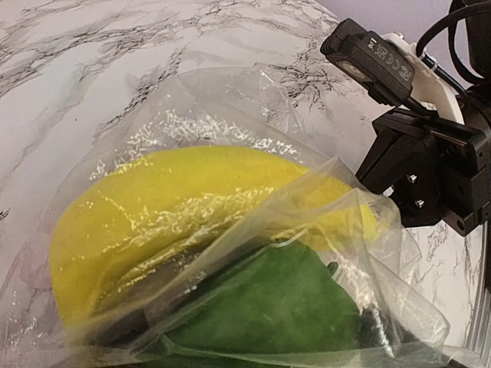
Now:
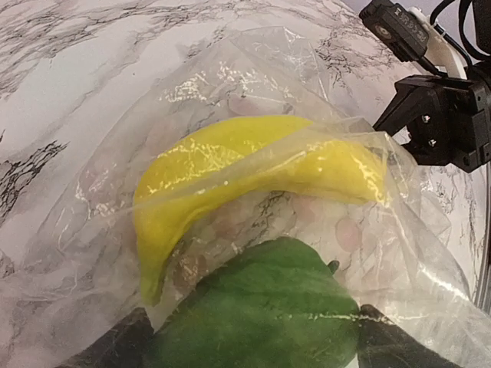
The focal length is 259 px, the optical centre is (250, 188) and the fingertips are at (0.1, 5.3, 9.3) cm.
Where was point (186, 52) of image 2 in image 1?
[135, 86]
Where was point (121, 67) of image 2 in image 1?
[63, 112]
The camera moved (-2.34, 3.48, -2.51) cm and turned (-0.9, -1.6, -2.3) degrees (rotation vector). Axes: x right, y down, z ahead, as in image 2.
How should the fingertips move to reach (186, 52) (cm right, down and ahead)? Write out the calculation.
Same point in image 1: (135, 86)
Lens distortion: too large to triangulate
Estimated depth ≈ 20.3 cm
Right of the camera ≈ -5.7 cm
Down from the camera ≈ -12.1 cm
From the fingertips = (right, down, depth) − fingertips = (-5.7, -12.1, 20.3) − (0.1, 5.3, 9.3) = (-5.8, -17.4, 11.0) cm
Between the fingers? no
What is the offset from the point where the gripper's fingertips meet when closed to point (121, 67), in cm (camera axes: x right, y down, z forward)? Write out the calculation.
Same point in image 1: (63, 112)
Lens distortion: too large to triangulate
Estimated depth ≈ 17.4 cm
Right of the camera ≈ -10.3 cm
Down from the camera ≈ -9.7 cm
From the fingertips = (right, down, depth) − fingertips = (-10.3, -9.7, 17.4) − (0.1, 5.3, 9.3) = (-10.4, -15.0, 8.1) cm
Between the fingers? no
